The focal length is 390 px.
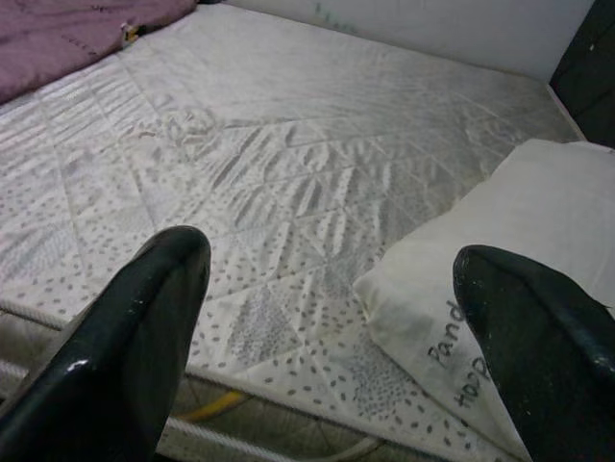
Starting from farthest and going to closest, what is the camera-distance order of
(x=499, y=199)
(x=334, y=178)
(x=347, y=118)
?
(x=347, y=118), (x=334, y=178), (x=499, y=199)

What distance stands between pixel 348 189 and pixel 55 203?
452mm

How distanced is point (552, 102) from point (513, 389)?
137.6cm

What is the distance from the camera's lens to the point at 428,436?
393 mm

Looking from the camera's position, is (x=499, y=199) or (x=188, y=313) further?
(x=499, y=199)

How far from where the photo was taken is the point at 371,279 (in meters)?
0.443

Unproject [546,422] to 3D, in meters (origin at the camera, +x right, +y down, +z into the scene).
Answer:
(0.041, 0.033, 0.067)

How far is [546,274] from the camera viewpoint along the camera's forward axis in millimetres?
76

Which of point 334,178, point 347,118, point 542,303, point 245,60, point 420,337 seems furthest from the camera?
point 245,60

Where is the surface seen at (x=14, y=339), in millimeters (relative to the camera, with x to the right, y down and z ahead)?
(-319, 118, 421)

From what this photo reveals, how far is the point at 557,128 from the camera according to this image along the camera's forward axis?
41.13 inches

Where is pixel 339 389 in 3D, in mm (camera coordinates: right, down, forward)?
(32, 169, 414)

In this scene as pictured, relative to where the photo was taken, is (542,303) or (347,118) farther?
(347,118)

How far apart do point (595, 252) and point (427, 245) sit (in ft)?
0.559

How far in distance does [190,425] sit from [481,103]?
1.075 metres

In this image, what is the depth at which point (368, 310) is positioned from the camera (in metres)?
0.448

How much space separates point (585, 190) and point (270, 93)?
26.26 inches

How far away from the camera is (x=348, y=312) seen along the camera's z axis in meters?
0.488

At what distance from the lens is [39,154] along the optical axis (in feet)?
2.062

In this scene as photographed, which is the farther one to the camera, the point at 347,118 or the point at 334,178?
the point at 347,118

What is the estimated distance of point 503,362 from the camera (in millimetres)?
80

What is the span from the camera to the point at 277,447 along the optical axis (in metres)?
0.407

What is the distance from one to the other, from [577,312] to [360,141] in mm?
783
